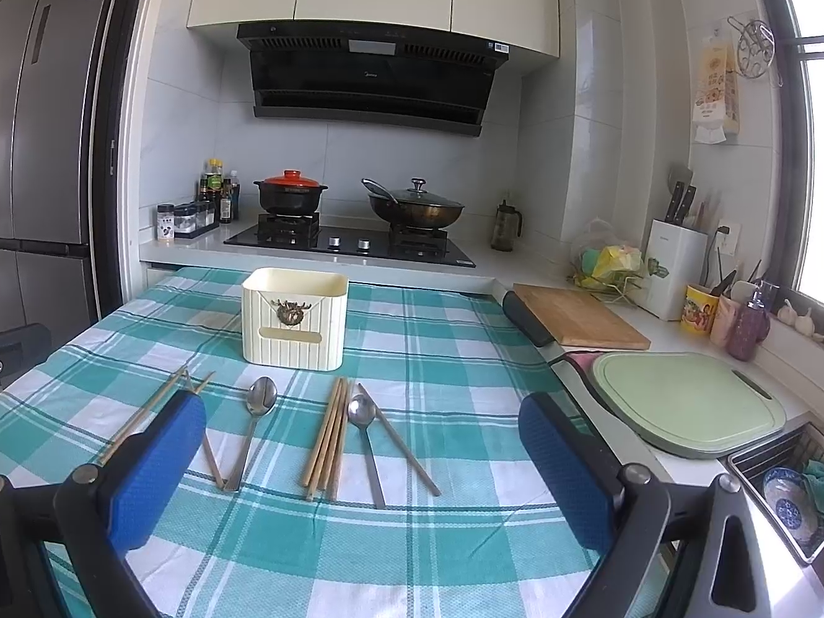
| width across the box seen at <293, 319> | 15.4 cm |
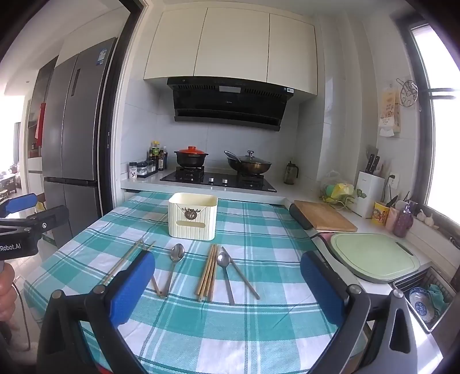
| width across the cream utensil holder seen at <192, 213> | 15.4 cm |
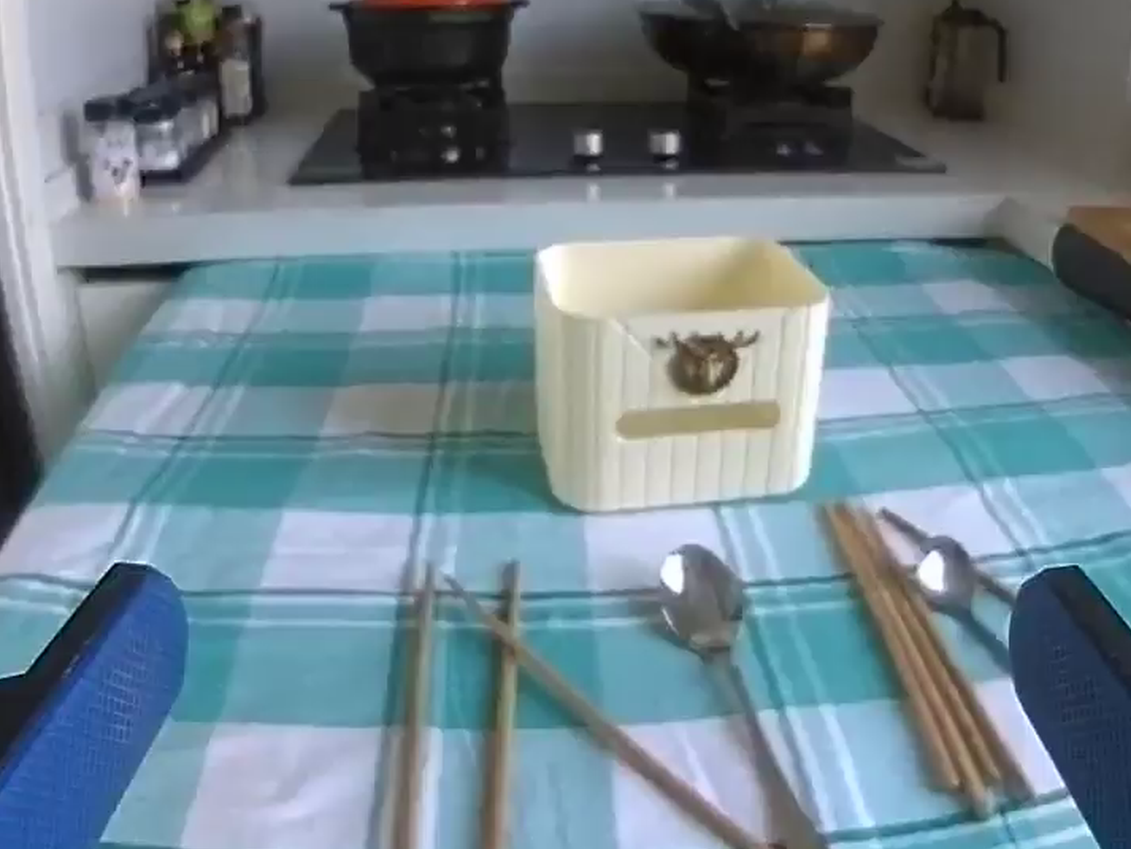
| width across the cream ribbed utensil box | 15.9 cm |
